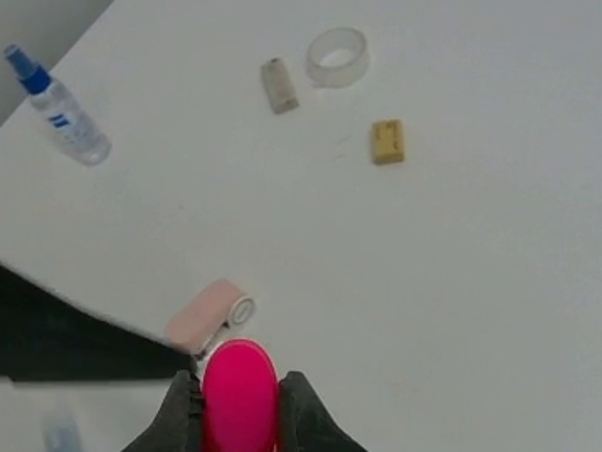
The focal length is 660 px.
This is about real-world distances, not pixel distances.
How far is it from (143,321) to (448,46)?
328mm

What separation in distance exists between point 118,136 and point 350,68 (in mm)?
220

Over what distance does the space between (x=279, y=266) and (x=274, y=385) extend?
359 millimetres

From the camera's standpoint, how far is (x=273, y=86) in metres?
0.574

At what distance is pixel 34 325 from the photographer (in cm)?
18.4

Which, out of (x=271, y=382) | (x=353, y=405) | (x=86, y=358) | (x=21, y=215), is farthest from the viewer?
(x=21, y=215)

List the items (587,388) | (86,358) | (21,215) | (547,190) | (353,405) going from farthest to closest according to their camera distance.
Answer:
(21,215) > (547,190) > (353,405) > (587,388) > (86,358)

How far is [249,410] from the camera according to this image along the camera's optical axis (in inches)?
4.89

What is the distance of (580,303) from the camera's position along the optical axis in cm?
41.5

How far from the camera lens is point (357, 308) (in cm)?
45.2

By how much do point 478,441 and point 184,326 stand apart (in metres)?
0.198

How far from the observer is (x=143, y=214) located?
1.807ft

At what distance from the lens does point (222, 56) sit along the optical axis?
2.056 feet

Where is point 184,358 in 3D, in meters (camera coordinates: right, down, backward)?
(-0.038, 0.043, -0.210)

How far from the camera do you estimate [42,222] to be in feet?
1.893

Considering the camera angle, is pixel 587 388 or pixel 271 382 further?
pixel 587 388

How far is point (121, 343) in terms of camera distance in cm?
19.7

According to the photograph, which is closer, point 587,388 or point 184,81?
point 587,388

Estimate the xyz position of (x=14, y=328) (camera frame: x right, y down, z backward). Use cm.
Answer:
(-8.3, 3.0, -18.4)

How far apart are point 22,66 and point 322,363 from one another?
1.073ft

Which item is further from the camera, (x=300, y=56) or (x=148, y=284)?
(x=300, y=56)

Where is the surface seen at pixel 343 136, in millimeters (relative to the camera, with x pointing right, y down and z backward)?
(33, -70, -536)

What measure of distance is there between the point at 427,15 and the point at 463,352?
303 millimetres
